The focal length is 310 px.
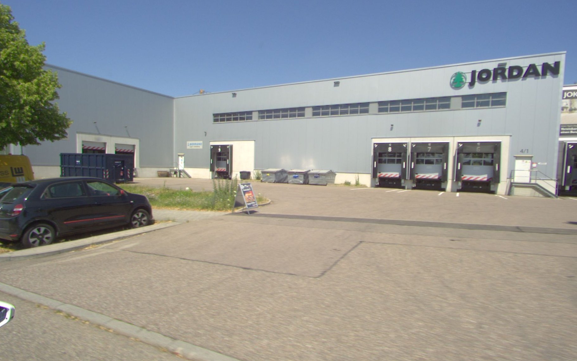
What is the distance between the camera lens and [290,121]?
121 ft

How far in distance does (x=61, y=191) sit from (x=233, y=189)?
628 cm

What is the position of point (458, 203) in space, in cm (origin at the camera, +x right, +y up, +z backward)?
(767, -101, -1394)

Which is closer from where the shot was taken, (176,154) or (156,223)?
(156,223)

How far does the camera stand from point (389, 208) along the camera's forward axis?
1172 cm

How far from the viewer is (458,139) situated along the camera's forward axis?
92.6 ft

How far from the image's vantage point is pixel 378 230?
7355 millimetres

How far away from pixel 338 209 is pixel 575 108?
30.7 meters

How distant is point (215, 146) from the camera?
137ft

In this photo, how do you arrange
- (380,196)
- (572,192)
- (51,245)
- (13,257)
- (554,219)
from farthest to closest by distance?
(572,192) > (380,196) > (554,219) > (51,245) > (13,257)

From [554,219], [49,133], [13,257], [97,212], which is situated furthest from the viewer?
[49,133]

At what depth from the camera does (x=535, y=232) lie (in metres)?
6.66

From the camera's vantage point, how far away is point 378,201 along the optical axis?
48.0ft

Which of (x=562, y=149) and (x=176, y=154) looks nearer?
(x=562, y=149)

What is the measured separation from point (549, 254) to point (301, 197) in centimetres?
1218

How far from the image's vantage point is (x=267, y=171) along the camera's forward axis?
3396 centimetres

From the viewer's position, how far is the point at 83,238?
24.0ft

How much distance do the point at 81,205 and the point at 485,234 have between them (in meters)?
9.43

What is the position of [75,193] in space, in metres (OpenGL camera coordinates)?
(-5.33, -0.32, -7.78)

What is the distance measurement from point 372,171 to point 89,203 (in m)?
28.2

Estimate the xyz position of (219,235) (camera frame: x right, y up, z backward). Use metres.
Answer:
(-1.67, -1.28, -7.47)

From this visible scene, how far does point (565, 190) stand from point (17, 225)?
1421 inches

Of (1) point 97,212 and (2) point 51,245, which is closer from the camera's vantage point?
(2) point 51,245
